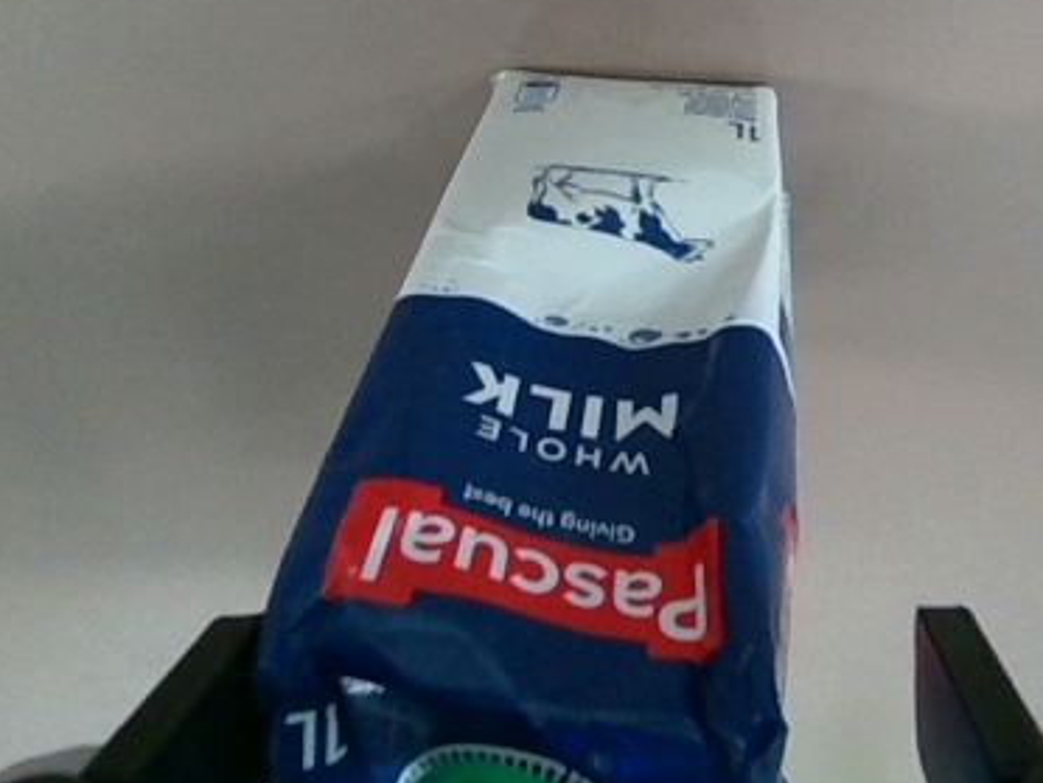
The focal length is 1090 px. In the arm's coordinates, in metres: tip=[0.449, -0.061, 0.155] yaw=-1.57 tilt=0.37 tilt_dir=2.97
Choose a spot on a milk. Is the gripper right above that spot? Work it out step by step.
Milk: at (578, 397)
Spot straight below the gripper: (659, 189)
Gap right in the picture ~ -0.006 m
Gap up in the picture ~ 0.019 m (measured parallel to the ground, though from here the point appears below the landing spot)
Picture right, in the arm's axes = (cos(yaw), sin(yaw)) = (cos(-1.57), sin(-1.57)) = (0.001, -1.000)
Picture up, in the arm's axes = (-sin(yaw), cos(yaw)) = (1.000, 0.001)
Move = gap right * picture right + gap up * picture up = -0.006 * (0.001, -1.000) + 0.019 * (1.000, 0.001) = (0.019, 0.006) m
Target = tip + move = (0.449, -0.061) + (0.019, 0.006) = (0.468, -0.055) m
Distance to move = sqrt(0.019**2 + 0.006**2) = 0.01992 m
Lined up (within 0.02 m)? 0.01992 < 0.02, so yes
